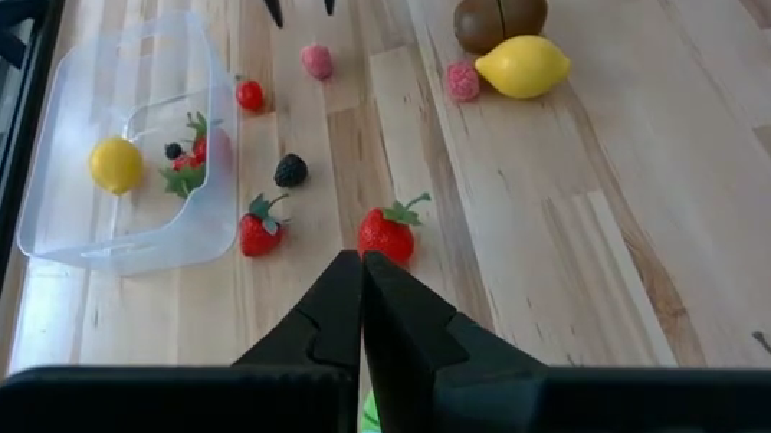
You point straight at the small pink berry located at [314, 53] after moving 0.8 in left and 1.3 in up.
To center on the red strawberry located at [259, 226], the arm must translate left.
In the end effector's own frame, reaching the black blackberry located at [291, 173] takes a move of 1.5 in left, 1.9 in down and 9.3 in forward.
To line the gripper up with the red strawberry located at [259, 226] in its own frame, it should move 2.3 in left and 3.2 in down.
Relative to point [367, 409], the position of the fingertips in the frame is higher.
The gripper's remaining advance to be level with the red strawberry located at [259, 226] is 8.3 in.
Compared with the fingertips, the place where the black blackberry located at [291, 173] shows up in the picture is higher.
